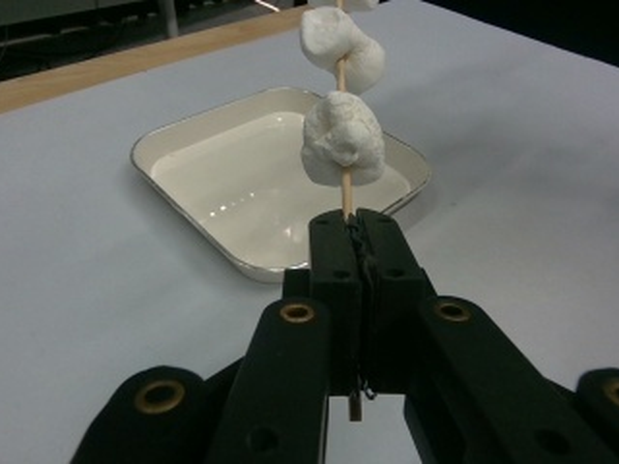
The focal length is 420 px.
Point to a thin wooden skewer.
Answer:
(347, 190)

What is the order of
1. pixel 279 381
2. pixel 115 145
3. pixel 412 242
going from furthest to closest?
pixel 115 145 → pixel 412 242 → pixel 279 381

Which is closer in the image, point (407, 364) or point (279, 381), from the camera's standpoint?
point (279, 381)

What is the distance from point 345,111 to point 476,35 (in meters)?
0.480

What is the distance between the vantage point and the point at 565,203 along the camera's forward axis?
28.3cm

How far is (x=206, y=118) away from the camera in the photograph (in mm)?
297

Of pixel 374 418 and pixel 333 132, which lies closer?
pixel 333 132

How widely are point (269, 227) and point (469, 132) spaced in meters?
0.194

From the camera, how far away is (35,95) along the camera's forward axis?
1.217 ft

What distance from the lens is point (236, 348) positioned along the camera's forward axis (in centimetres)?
19.2

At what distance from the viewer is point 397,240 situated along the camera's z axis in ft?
0.299

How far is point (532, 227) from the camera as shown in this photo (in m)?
0.264

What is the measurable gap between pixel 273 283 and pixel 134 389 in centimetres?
16.0

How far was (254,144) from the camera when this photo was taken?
0.999 ft

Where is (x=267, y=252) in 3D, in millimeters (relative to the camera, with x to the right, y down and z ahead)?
(-23, 11, 232)

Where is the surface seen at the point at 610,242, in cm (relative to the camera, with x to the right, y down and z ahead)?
(18.7, 0.7, 25.9)

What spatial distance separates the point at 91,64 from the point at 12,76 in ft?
5.041

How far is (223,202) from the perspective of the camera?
259 millimetres
